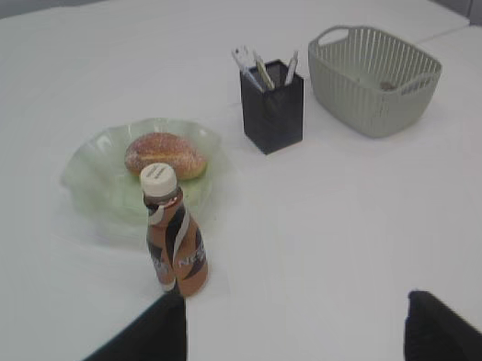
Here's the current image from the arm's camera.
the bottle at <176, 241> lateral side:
left
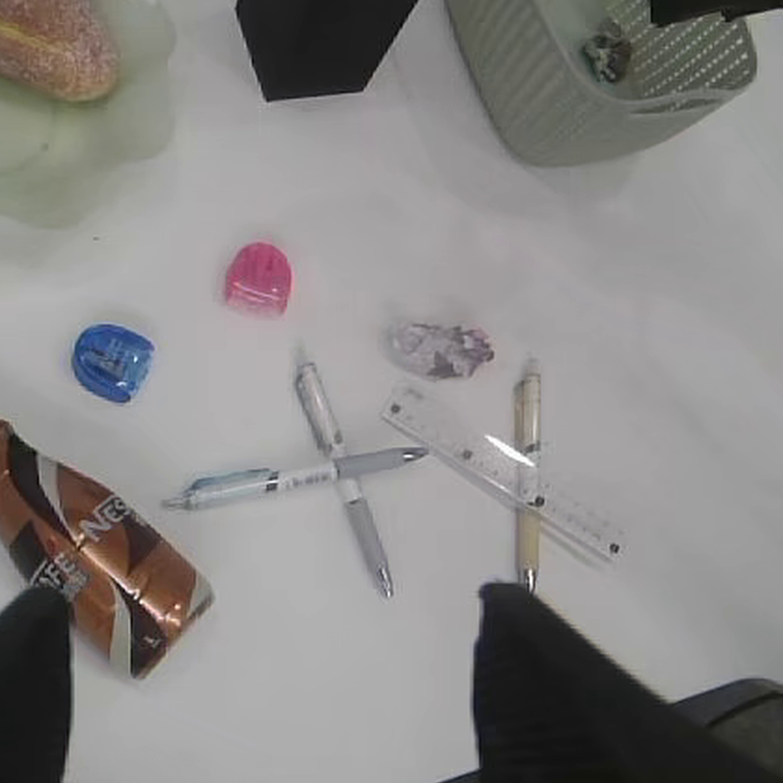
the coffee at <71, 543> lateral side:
left
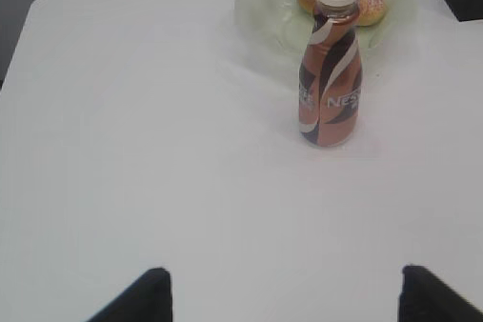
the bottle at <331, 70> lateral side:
right
